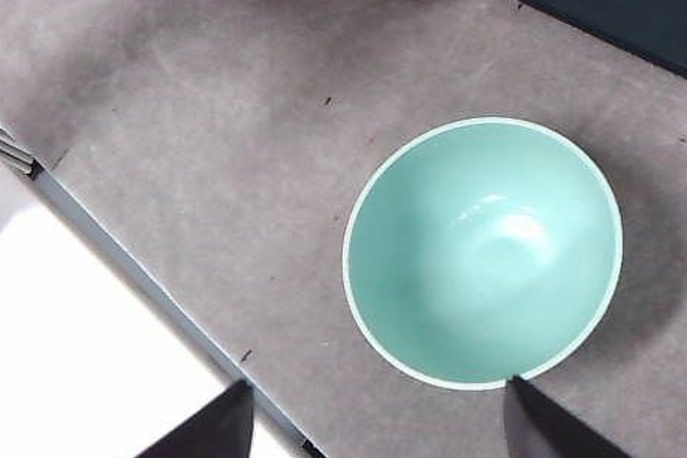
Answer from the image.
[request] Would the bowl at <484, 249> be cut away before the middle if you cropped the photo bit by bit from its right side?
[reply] yes
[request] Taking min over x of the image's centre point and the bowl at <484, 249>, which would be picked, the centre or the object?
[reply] the centre
